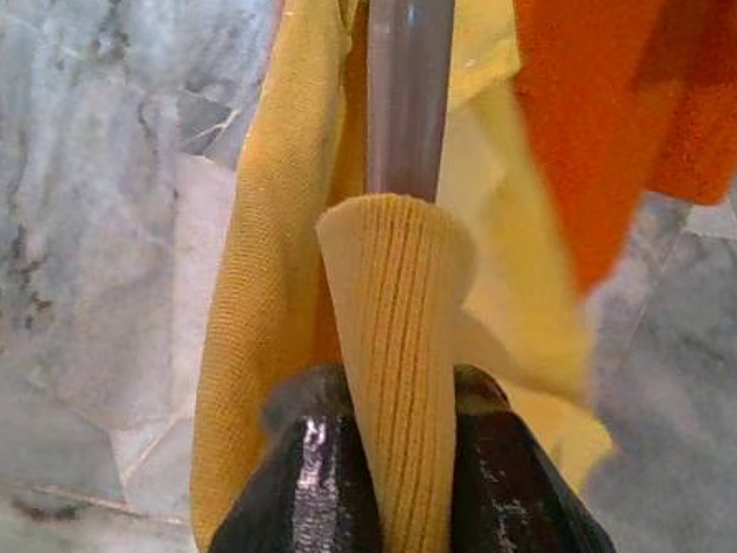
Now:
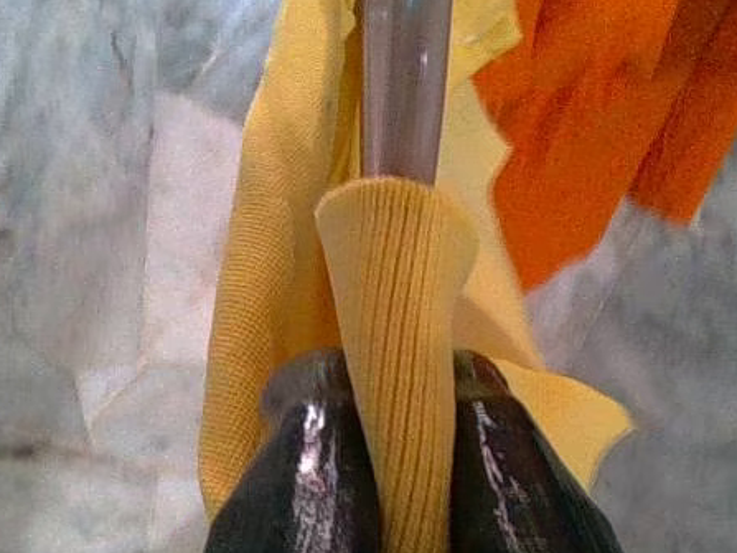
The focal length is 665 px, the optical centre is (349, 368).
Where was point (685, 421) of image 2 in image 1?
[733, 447]
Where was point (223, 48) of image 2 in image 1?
[240, 107]
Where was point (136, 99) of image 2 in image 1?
[160, 165]
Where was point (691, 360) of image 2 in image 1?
out of view
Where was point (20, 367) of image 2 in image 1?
[61, 431]
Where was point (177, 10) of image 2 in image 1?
[197, 75]
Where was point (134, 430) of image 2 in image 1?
[166, 486]
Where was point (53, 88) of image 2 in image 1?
[86, 163]
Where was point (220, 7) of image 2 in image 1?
[237, 67]
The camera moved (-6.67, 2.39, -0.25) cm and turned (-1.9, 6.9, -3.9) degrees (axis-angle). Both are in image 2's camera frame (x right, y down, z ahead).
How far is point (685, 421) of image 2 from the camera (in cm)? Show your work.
Match in image 1: (733, 447)
Lens distortion: small
Corrected for the turn = (733, 447) rotated by (1.9, -6.9, 3.9) degrees = (627, 442)
Parallax in x = 627 - 685 = -58 px
Pixels from centre = 627 - 349 = 278 px
Depth = (focal length × move right - pixels from centre × move ahead) / parallax = (665 × (-6.67) - 278 × (-0.25)) / (-58) = (-4435.55 - (-69.5)) / (-58) = -4366.05 / (-58) = 75.3 cm
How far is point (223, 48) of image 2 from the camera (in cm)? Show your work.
Match in image 1: (240, 107)
Lens distortion: small
Corrected for the turn = (240, 107) rotated by (1.9, -6.9, 3.9) degrees = (173, 64)
Parallax in x = 173 - 223 = -50 px
Pixels from centre = 173 - 349 = -176 px
Depth = (focal length × move right - pixels from centre × move ahead) / parallax = (665 × (-6.67) - (-176) × (-0.25)) / (-50) = (-4435.55 - 44) / (-50) = -4479.55 / (-50) = 89.6 cm
